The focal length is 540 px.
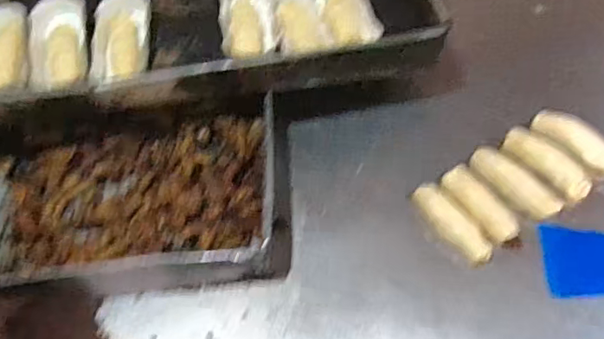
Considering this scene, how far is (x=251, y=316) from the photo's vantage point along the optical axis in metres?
0.553

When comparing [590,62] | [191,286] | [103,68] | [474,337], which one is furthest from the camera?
[590,62]

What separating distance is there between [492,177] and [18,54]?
0.570 m

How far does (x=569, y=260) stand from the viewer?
1.823 feet

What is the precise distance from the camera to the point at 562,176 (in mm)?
590

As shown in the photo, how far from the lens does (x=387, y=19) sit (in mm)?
676

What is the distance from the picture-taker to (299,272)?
1.878ft

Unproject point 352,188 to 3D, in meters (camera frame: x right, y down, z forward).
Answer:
(0.058, 0.021, 0.621)

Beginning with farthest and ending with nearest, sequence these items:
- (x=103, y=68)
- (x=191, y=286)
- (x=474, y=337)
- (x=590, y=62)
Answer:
(x=590, y=62) > (x=103, y=68) > (x=191, y=286) > (x=474, y=337)

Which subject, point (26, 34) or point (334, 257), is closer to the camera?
point (334, 257)

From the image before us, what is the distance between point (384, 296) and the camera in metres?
0.551

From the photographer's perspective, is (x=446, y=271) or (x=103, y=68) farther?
(x=103, y=68)

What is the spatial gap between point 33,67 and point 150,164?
0.174 meters

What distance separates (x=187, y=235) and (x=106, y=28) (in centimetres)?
27.7

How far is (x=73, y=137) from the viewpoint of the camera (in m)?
0.660

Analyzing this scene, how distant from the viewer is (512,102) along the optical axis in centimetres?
67.7

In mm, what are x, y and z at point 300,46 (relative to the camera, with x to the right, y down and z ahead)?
(-2, -146, 638)

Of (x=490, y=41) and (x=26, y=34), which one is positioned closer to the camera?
(x=26, y=34)

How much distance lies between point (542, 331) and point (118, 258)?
43.6 centimetres

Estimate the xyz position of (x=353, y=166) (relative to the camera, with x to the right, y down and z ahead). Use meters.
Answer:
(0.061, -0.004, 0.632)

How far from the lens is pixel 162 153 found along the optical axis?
2.146 ft

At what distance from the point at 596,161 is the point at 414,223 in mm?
219
